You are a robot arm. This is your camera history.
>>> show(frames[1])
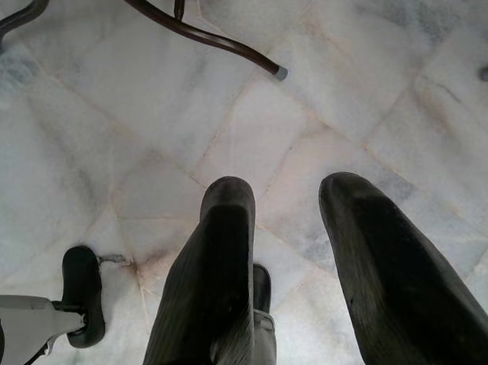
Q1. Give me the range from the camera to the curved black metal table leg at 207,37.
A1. roughly 0.536 metres

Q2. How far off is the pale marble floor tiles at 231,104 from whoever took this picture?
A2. roughly 0.644 metres

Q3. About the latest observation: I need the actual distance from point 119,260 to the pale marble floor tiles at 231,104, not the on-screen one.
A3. roughly 0.383 metres

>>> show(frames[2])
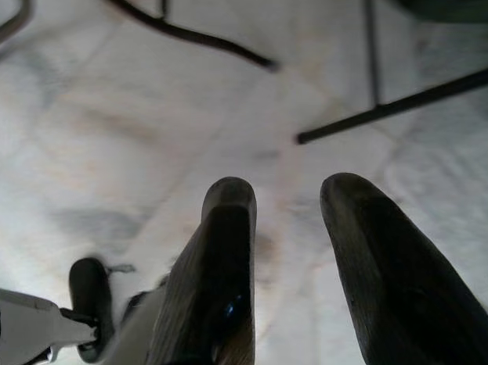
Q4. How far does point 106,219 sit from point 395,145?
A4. roughly 0.596 metres

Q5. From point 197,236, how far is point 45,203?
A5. roughly 0.673 metres

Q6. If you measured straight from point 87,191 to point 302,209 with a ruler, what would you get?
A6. roughly 0.425 metres

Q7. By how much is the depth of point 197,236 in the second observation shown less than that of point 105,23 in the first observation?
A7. 0.582 metres

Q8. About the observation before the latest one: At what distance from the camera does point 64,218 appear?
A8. roughly 0.633 metres

